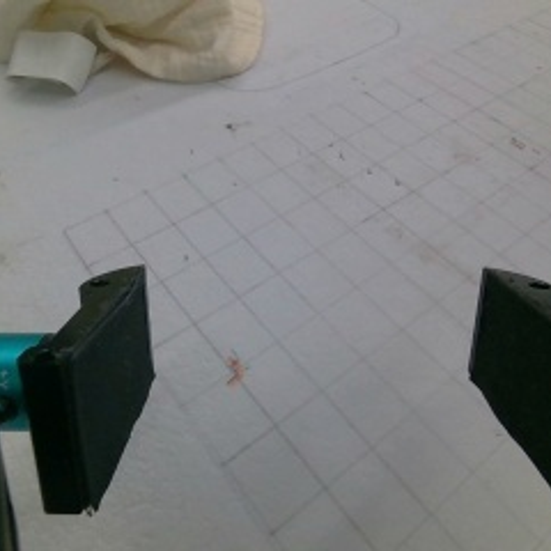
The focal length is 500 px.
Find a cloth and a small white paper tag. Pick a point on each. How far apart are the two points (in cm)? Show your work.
Cloth: at (187, 40), depth ≈ 27.6 cm
Small white paper tag: at (51, 56), depth ≈ 26.7 cm
Difference in the image plane ≈ 7.3 cm
Depth difference = 27.6 − 26.7 = 0.9 cm
Distance = √(difference in the image plane² + depth difference²) = √(7.3² + 0.9²) = 7.4 cm
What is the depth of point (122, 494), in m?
0.146
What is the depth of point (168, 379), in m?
0.169
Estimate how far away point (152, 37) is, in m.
0.279
